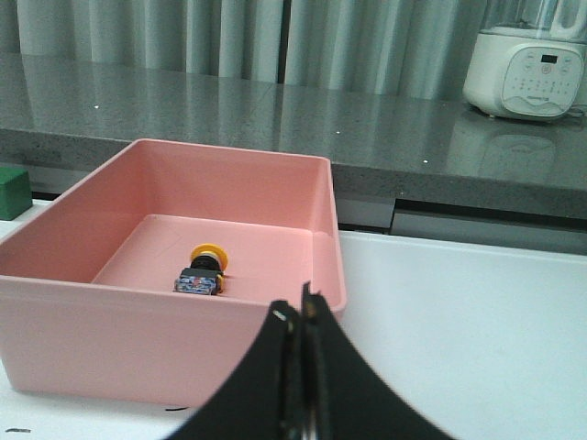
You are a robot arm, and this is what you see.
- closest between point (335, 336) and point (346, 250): point (335, 336)
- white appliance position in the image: (525, 69)
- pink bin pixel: (166, 344)
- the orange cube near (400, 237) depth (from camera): can't see any orange cube
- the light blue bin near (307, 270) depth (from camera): no light blue bin in view
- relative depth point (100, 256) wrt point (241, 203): -122 mm
